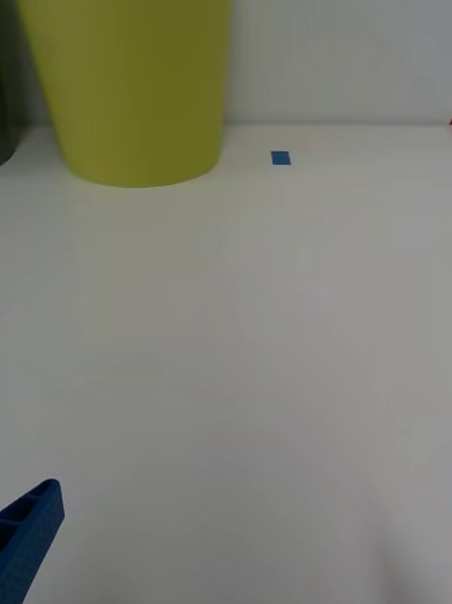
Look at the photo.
Range to the light green bin at (127,38)? [cm] Number only.
=> 41.9
How far does the camera sit from the spot at (244,149)? [cm] Number only.
=> 58.3
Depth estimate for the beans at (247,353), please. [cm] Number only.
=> Beans not visible.
